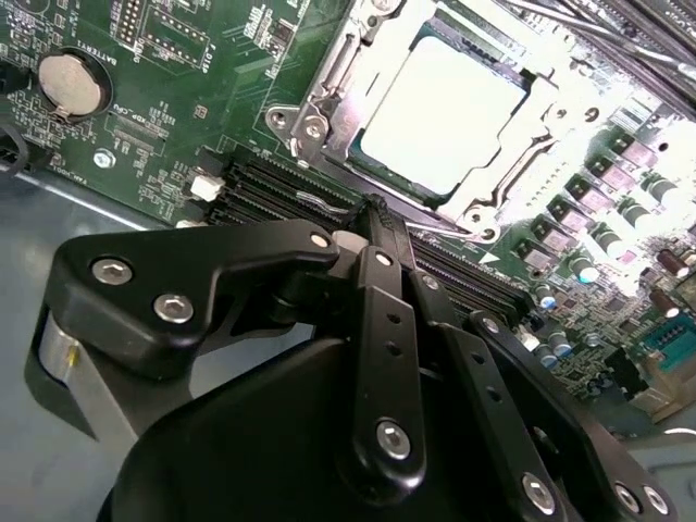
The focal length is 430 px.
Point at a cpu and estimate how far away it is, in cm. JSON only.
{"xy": [446, 114], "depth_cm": 14.5}
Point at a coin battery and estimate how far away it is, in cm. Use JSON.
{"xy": [75, 83], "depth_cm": 14.4}
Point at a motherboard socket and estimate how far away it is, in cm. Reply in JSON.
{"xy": [327, 103], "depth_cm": 14.9}
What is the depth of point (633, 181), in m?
0.16
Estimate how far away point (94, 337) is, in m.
0.07
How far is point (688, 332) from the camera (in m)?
0.20
